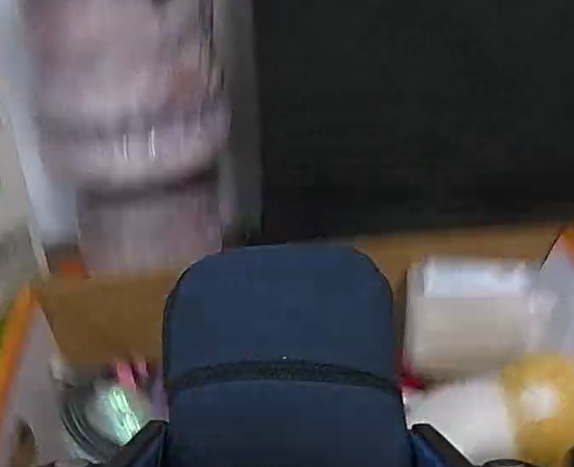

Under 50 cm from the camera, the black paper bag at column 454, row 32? Yes
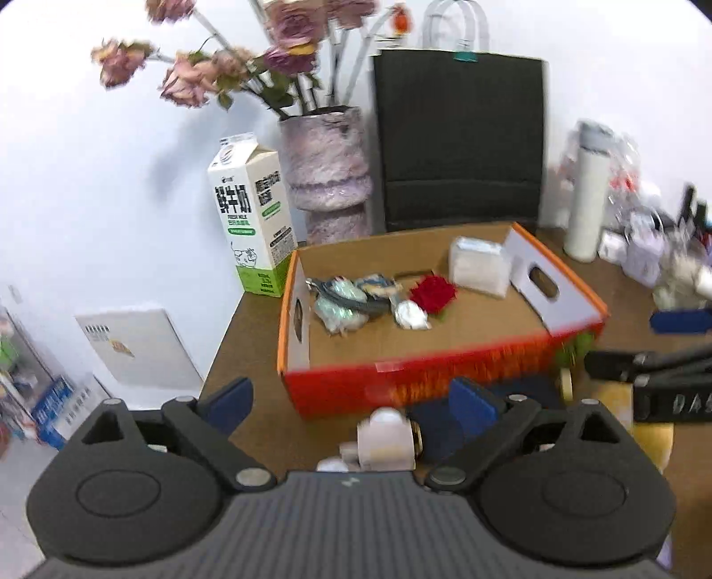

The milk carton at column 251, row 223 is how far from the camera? Roughly 41.0 cm
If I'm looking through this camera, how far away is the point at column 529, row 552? Roughly 3.6 cm
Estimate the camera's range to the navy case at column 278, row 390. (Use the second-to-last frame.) Roughly 12.5 cm
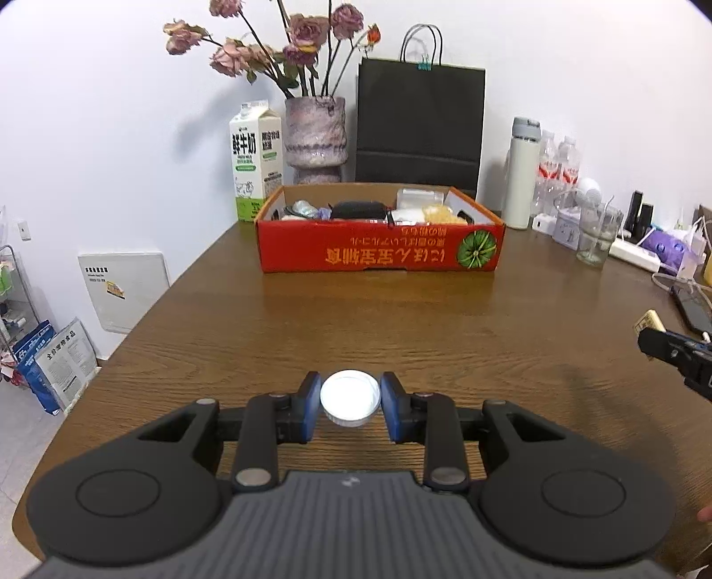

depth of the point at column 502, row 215 Roughly 64.5 cm
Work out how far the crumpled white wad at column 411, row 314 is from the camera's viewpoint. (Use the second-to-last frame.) Roughly 39.0 cm
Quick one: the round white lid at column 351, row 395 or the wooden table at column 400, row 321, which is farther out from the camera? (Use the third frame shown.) The wooden table
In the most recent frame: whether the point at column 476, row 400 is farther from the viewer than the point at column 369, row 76 No
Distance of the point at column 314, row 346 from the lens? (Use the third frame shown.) Roughly 30.2 cm
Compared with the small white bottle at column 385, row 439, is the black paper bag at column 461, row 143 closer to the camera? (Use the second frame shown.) No
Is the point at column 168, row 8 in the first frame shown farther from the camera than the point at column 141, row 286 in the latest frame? No
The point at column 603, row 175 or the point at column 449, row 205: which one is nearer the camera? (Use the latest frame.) The point at column 449, row 205
